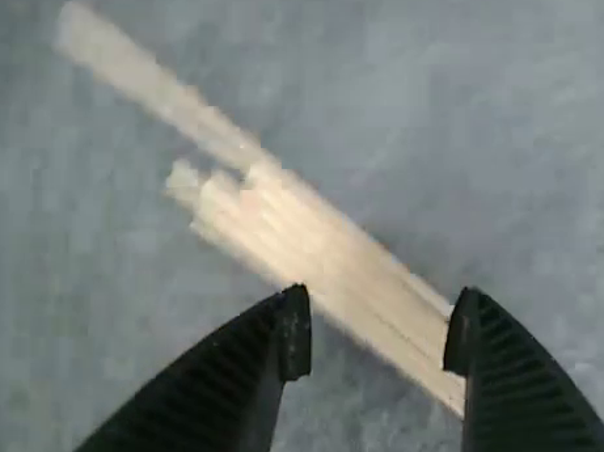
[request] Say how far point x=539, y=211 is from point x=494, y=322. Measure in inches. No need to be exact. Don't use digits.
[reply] Eight inches
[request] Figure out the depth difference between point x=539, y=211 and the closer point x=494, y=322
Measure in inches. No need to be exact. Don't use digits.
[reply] Seven inches
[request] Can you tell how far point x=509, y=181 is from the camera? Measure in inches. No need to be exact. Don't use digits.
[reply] Eleven inches
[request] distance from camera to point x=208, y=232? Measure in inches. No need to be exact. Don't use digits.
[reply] Nine inches
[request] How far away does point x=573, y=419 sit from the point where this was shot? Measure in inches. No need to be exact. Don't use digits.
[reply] Four inches
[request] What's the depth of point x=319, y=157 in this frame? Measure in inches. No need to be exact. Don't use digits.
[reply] Nine inches
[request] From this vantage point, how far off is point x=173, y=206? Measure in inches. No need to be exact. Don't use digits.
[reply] Nine inches
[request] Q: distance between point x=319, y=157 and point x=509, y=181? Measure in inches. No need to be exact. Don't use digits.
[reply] Four inches
